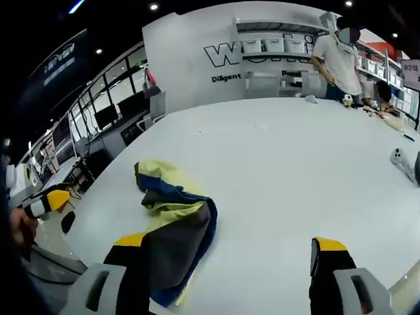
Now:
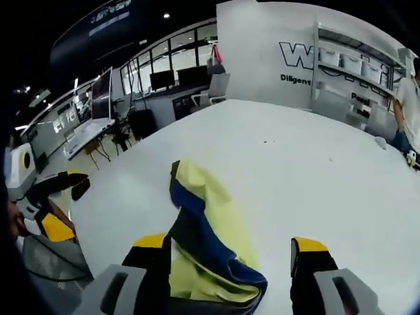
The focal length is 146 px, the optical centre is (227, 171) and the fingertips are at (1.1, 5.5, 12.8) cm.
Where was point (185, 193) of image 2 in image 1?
[147, 178]
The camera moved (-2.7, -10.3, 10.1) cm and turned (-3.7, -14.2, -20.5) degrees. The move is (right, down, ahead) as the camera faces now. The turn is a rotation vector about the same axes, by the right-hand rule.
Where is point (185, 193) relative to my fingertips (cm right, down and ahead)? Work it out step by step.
Same point in image 1: (147, 178)
Lens distortion: too large to triangulate
Estimated depth ≈ 26.9 cm
Right of the camera ≈ -8.1 cm
Down from the camera ≈ 4.2 cm
Offset = (right, down, depth) - fingertips = (-8.1, 4.2, 26.9) - (1.1, 5.5, 12.8) = (-9.2, -1.3, 14.1) cm
Would closing now pinch that exact spot? no
